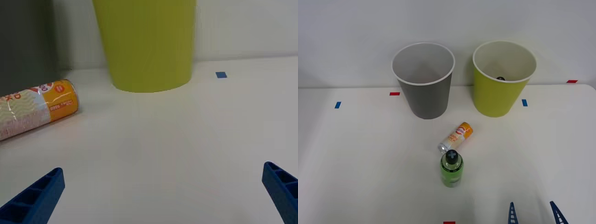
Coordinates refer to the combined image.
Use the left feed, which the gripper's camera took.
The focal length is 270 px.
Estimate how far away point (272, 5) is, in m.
0.590
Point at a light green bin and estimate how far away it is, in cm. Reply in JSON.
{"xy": [142, 15], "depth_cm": 41.2}
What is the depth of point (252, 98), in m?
0.422
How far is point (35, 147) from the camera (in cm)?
32.8
